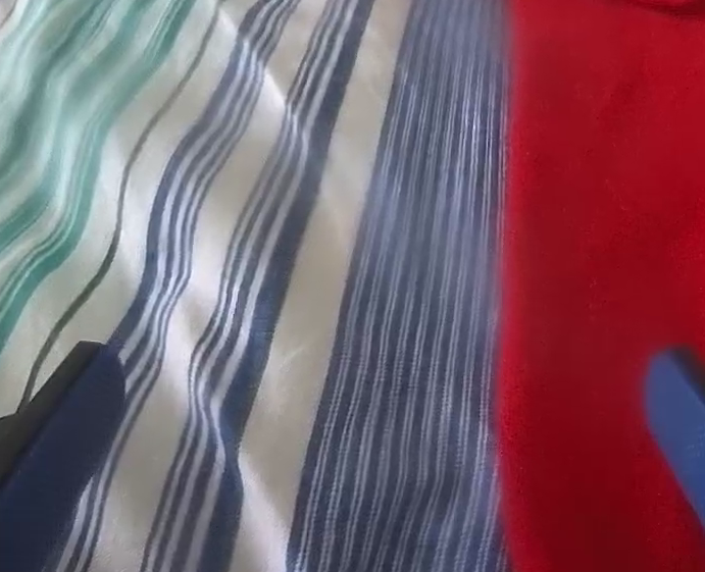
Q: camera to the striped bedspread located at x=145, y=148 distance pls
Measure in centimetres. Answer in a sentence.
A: It's roughly 18.9 cm from the lens.
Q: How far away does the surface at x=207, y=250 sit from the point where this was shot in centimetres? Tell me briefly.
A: 16.9 cm.
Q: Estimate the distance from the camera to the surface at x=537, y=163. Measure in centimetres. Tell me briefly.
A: Roughly 18.0 cm.
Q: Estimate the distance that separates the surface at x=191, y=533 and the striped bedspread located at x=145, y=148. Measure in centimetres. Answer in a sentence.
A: The distance is about 11.9 cm.
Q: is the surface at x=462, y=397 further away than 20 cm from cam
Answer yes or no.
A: No
